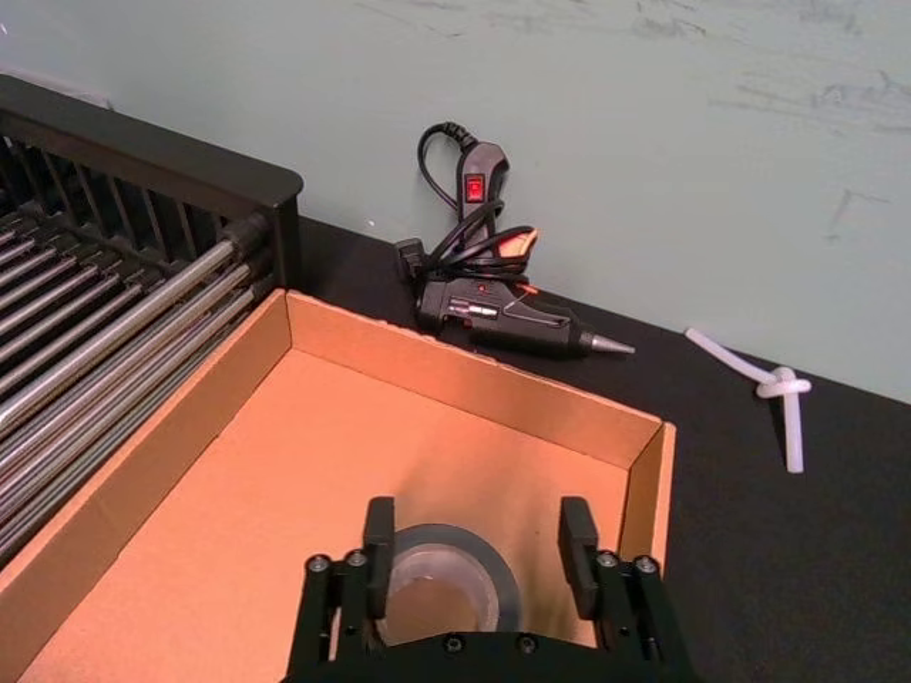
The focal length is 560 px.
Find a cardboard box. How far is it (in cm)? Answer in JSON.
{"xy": [165, 572], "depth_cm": 21.7}
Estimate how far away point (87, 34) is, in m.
0.377
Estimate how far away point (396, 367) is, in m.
0.289
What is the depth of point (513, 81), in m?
0.289
